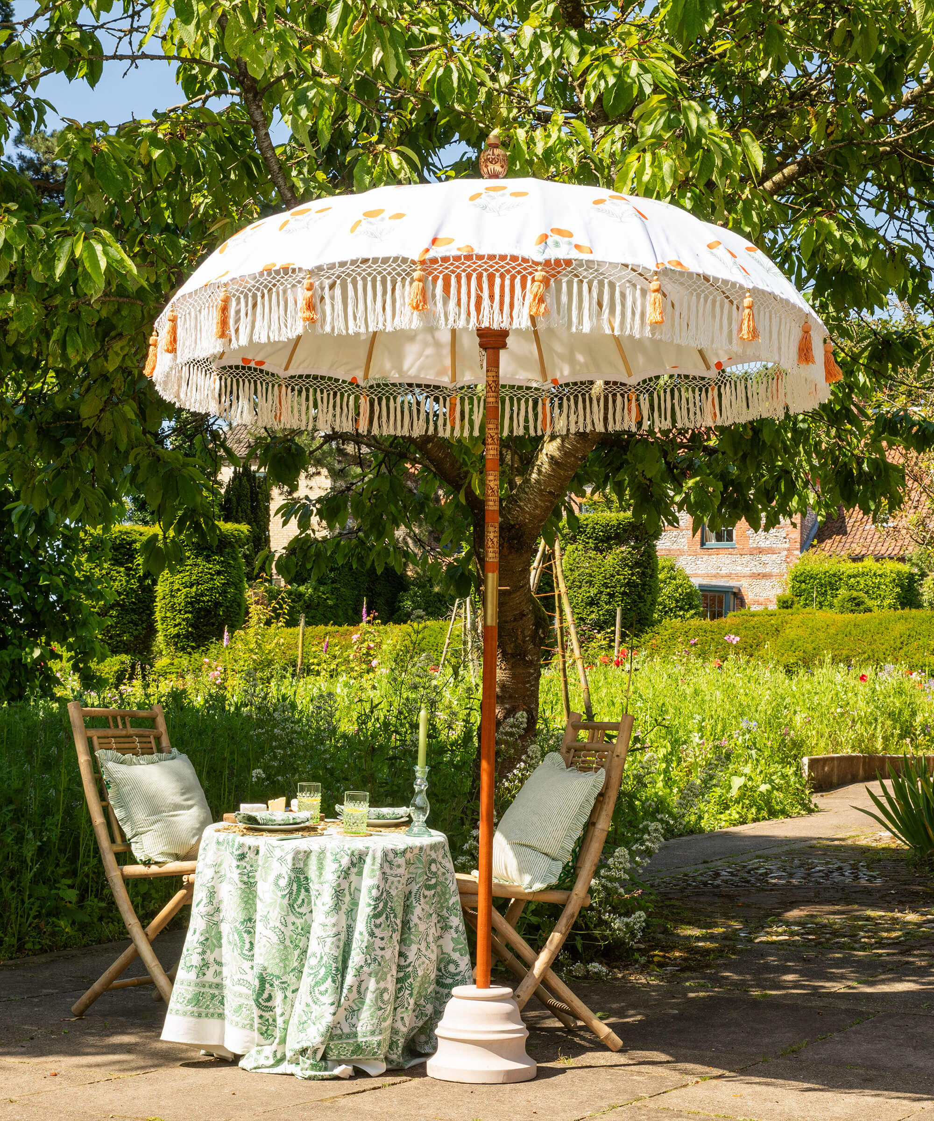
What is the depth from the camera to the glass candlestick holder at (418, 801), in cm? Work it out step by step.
Opposite edges: (427, 766), (418, 837)
Physical span across the line of sight ≈ 25.8 cm
Apparent span = √((427 − 418)² + (837 − 766)²) = 72 px
Focal length ≈ 1190 px
Distance = focal length × physical span / apparent span = 1190 × 25.8 / 72 = 426.4 cm
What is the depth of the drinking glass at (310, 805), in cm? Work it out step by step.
Opposite edges: (314, 782), (313, 823)
Physical span across the line of sight ≈ 15.1 cm
Apparent span = √((314 − 313)² + (823 − 782)²) = 41 px
Distance = focal length × physical span / apparent span = 1190 × 15.1 / 41 = 438.3 cm
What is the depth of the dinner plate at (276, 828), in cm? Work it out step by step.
Opposite edges: (241, 826), (313, 825)
Physical span across the line of sight ≈ 25.2 cm
Apparent span = √((313 − 241)² + (826 − 825)²) = 72 px
Distance = focal length × physical span / apparent span = 1190 × 25.2 / 72 = 416.5 cm
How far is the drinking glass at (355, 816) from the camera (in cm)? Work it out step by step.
Opposite edges: (357, 791), (353, 835)
Physical span across the line of sight ≈ 15.5 cm
Apparent span = √((357 − 353)² + (835 − 791)²) = 44 px
Distance = focal length × physical span / apparent span = 1190 × 15.5 / 44 = 419.2 cm
